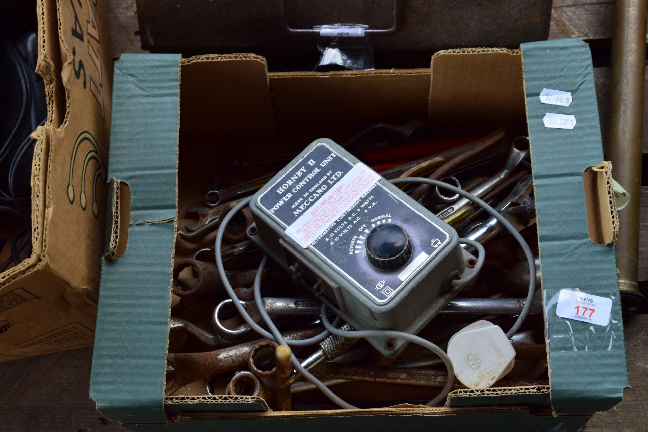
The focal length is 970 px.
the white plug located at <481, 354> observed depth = 0.70 metres
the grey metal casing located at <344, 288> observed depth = 0.69 metres
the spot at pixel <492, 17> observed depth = 0.82 metres
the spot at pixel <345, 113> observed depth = 0.85 metres
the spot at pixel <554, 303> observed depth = 0.66 metres
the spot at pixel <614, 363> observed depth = 0.65 metres
